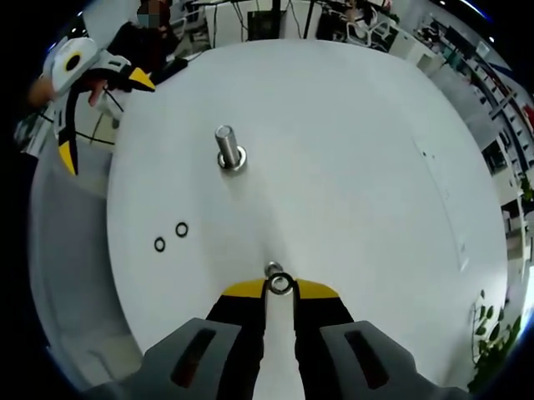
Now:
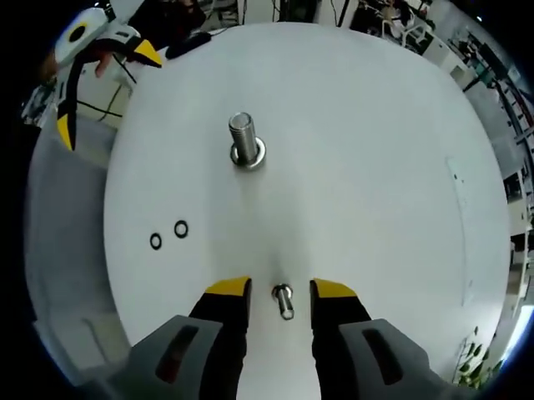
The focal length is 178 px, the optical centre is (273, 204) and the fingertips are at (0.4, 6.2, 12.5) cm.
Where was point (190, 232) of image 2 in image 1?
[189, 231]
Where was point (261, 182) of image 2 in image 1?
[246, 182]
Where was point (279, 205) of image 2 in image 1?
[262, 199]
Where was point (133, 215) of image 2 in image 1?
[136, 223]
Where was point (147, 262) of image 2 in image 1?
[152, 265]
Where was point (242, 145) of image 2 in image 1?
[227, 151]
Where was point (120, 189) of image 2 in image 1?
[121, 202]
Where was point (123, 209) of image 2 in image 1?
[126, 219]
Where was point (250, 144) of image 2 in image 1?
[233, 150]
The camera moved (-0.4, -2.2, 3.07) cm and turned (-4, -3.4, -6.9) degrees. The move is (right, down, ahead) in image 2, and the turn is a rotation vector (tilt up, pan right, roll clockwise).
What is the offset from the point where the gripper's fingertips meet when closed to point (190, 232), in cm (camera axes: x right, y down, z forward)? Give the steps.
Match in image 1: (189, 231)
Lens distortion: small
With the camera's turn undone = (189, 231) rotated by (4, 3.4, 6.9) degrees = (200, 209)
Shift in y = 209 - 232 = -23 px
Pixels from centre = 209 - 204 = 5 px
Depth = (focal length * move down - pixels from centre * move ahead) / shift = (178 * (-2.2) - 5 * 3.07) / (-23) = (-391.6 - 15.35) / (-23) = -406.95 / (-23) = 17.7 cm
Right of the camera ≈ -9.0 cm
Down from the camera ≈ 3.1 cm
Offset = (right, down, depth) - fingertips = (-9.0, 3.1, 17.7) - (0.4, 6.2, 12.5) = (-9.4, -3.1, 5.2) cm
Would closing now pinch that exact spot? no
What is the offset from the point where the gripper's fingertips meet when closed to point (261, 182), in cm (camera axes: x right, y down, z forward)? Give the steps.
Match in image 1: (246, 182)
Lens distortion: small
With the camera's turn undone = (246, 182) rotated by (4, 3.4, 6.9) degrees = (260, 167)
Shift in y = 167 - 182 = -15 px
Pixels from centre = 167 - 204 = -37 px
Depth = (focal length * move down - pixels from centre * move ahead) / shift = (178 * (-2.2) - (-37) * 3.07) / (-15) = (-391.6 - (-113.59)) / (-15) = -278.01 / (-15) = 18.5 cm
Right of the camera = (x - centre x) * depth / focal length = (261 - 273) * 18.5 / 178 = -1.2 cm
Down from the camera = (y - centre y) * depth / focal length = (182 - 204) * 18.5 / 178 = -2.3 cm
Offset = (right, down, depth) - fingertips = (-1.2, -2.3, 18.5) - (0.4, 6.2, 12.5) = (-1.6, -8.5, 6.0) cm
Would closing now pinch that exact spot? no
